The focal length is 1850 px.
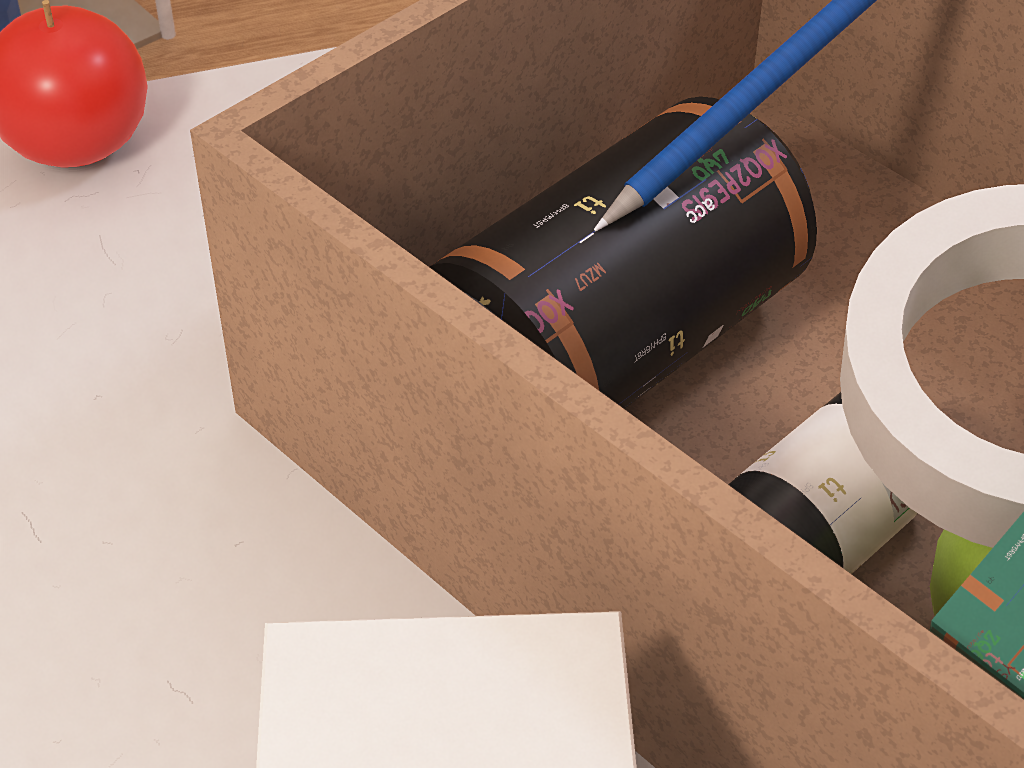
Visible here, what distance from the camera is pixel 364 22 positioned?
2.083 meters

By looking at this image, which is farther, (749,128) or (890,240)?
(749,128)

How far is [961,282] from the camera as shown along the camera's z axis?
51.9 centimetres

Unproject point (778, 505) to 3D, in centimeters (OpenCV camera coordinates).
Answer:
(7.6, 3.5, 52.5)

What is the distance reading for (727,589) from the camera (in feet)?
1.442

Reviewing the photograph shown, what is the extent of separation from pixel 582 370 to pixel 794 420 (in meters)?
0.093

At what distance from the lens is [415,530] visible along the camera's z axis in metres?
0.554

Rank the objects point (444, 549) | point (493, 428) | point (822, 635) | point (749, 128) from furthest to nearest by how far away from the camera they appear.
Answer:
point (749, 128), point (444, 549), point (493, 428), point (822, 635)

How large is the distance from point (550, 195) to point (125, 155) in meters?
0.200

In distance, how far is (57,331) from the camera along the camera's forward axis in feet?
2.084

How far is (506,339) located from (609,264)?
9.8 cm

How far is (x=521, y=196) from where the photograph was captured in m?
0.645

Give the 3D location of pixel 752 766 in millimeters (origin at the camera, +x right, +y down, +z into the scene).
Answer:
(62, 99, 477)

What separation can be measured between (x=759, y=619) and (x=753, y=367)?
7.70 inches

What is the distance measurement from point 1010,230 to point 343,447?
20.5cm

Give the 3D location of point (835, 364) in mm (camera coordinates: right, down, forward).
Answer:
(109, -7, 622)

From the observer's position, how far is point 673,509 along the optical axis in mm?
438

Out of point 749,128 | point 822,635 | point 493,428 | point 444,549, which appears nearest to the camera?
point 822,635

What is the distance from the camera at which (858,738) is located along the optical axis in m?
0.432

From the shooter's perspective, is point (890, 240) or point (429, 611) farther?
point (429, 611)

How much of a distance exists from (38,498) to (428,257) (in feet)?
0.493

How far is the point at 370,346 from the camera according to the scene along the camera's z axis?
0.511m

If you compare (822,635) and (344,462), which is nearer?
(822,635)
